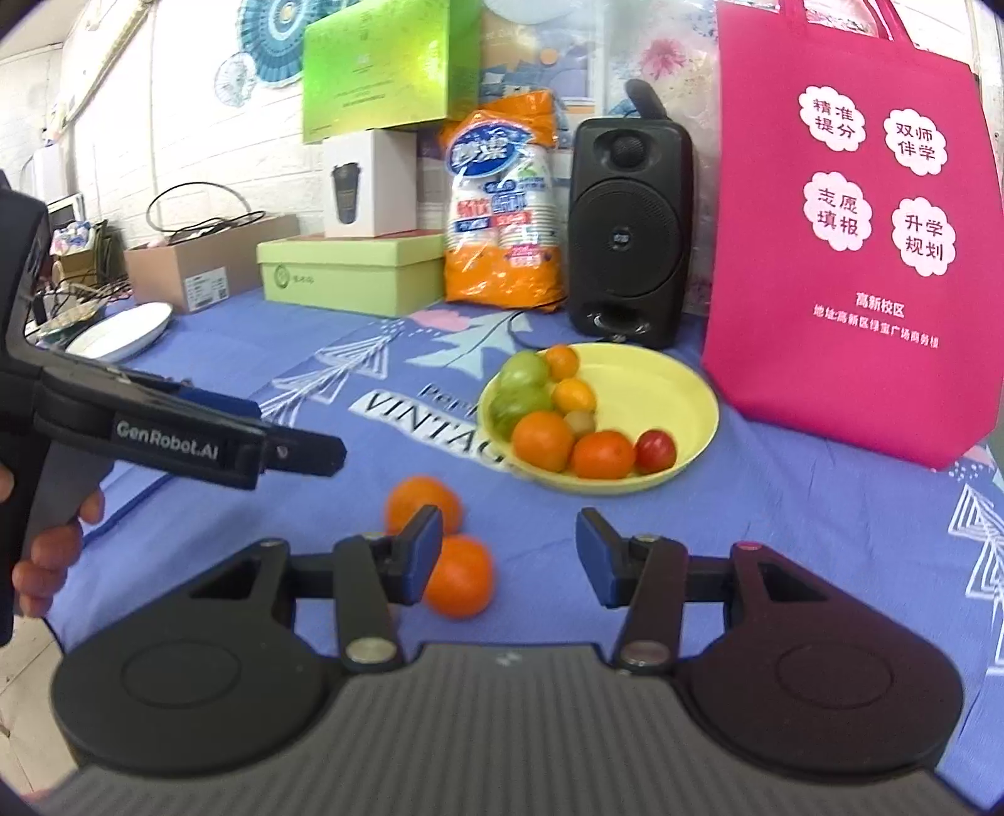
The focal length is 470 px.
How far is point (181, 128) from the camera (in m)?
0.80
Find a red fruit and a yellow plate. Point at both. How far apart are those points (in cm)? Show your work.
Red fruit: at (653, 449), depth ≈ 29.2 cm
Yellow plate: at (643, 389), depth ≈ 39.8 cm
Offset in the image plane ≈ 4.9 cm
Depth offset = 39.8 − 29.2 = 10.6 cm
Total distance = √(offset in the image plane² + depth offset²) = √(4.9² + 10.6²) = 11.7 cm
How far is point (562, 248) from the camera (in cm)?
55.5
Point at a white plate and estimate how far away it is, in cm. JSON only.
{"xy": [123, 329], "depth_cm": 55.9}
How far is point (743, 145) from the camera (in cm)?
31.5
